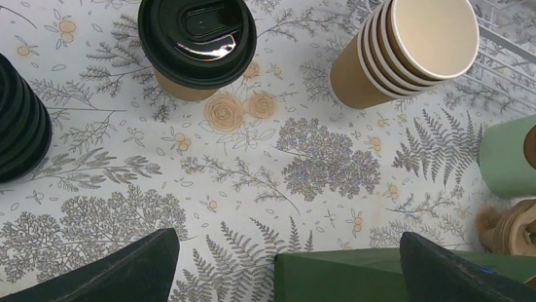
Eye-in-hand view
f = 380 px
<question>left or right of the gripper, the paper cup at (433, 36)?</question>
<answer>I'm going with right.</answer>
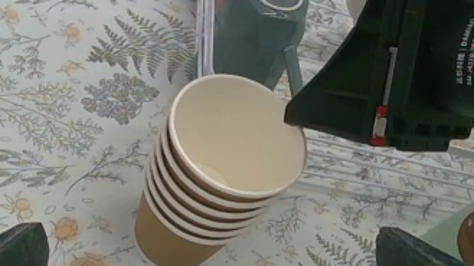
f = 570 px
<question>left or right of the gripper, the paper cup at (234, 144)?</question>
<answer>I'm going with right.</answer>
